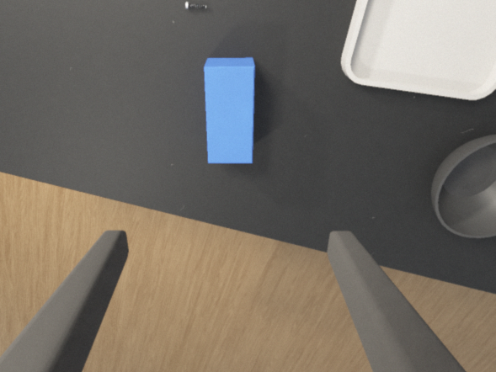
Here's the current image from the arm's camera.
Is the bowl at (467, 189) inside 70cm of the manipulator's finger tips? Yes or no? Yes
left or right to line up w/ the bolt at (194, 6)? Left
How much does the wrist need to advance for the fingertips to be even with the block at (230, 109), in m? 0.251m
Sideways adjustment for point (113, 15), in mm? Left: 108mm
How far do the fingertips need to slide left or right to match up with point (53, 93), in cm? Left: 18.1cm
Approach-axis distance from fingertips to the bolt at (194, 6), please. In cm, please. 29.0cm
